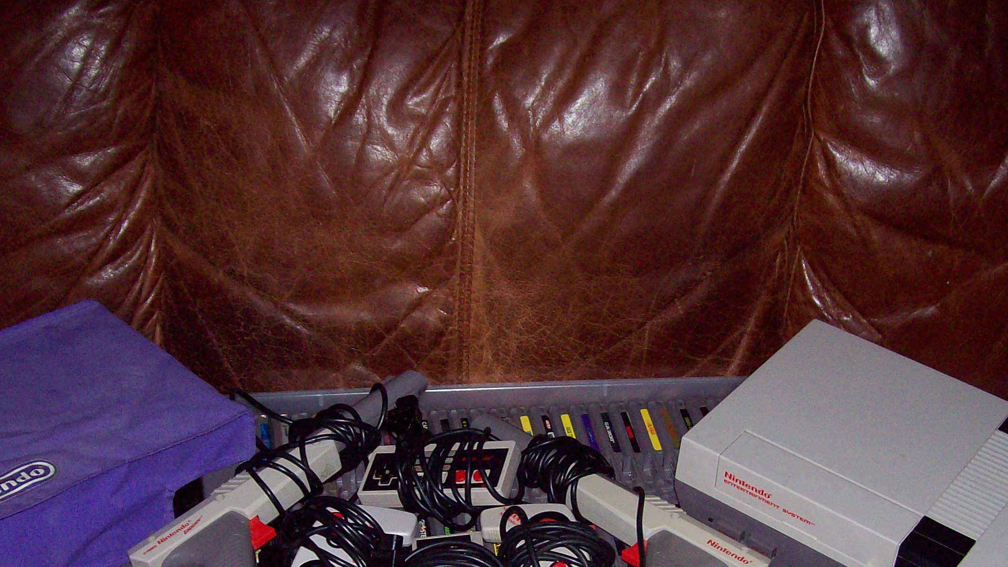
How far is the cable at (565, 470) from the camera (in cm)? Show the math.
Opposite edges: (541, 434), (611, 477)
True size ~ 6.5 cm
Apparent size = sqrt((611 - 541)**2 + (477 - 434)**2) = 82 px
Focal length ~ 1390 px
Distance from the camera = focal length * true size / apparent size = 1390 * 6.5 / 82 = 110.2 cm
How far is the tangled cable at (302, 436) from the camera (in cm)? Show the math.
Opposite edges: (234, 392), (386, 393)
True size ~ 11.9 cm
Apparent size = sqrt((386 - 234)**2 + (393 - 392)**2) = 152 px
Distance from the camera = focal length * true size / apparent size = 1390 * 11.9 / 152 = 108.8 cm
